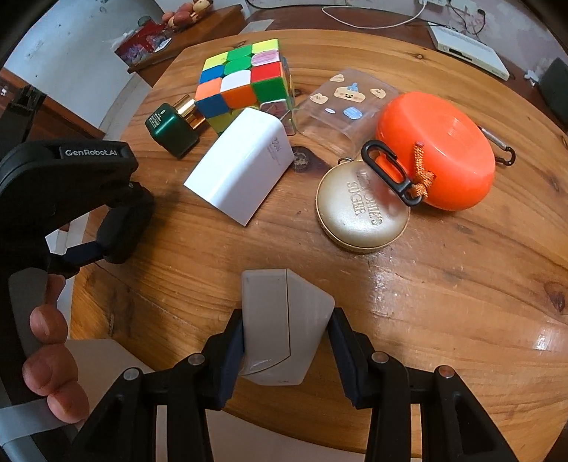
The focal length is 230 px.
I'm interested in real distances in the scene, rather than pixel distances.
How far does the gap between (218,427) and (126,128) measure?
1.025 feet

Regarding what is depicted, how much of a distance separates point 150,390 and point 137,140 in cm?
23.8

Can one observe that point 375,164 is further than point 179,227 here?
No

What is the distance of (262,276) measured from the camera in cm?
10.3

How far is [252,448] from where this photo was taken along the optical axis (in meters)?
0.079

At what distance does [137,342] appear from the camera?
5.58 inches

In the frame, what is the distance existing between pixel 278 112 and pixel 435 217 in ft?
0.379

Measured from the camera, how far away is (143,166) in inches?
7.18

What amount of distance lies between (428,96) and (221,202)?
128 millimetres

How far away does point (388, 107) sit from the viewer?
10.0 cm

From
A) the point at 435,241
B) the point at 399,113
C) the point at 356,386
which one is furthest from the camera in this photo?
the point at 435,241

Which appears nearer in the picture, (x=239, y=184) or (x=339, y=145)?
(x=239, y=184)

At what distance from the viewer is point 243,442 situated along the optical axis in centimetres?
8.3

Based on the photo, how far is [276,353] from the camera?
0.096 metres

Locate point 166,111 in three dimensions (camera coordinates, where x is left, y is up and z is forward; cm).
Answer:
(8.7, 9.2, 14.0)

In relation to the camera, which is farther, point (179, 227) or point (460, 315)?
point (179, 227)

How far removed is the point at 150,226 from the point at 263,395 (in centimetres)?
14.9

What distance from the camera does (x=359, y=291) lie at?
4.67 inches

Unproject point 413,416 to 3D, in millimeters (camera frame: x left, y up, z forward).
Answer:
(-81, -112, 90)

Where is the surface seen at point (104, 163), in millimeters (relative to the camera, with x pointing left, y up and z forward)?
(88, 36, 84)

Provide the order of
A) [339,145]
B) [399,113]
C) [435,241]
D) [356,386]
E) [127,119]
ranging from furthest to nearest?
[127,119]
[339,145]
[435,241]
[399,113]
[356,386]

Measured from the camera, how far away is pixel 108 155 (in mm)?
88

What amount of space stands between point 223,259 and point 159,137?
103 mm
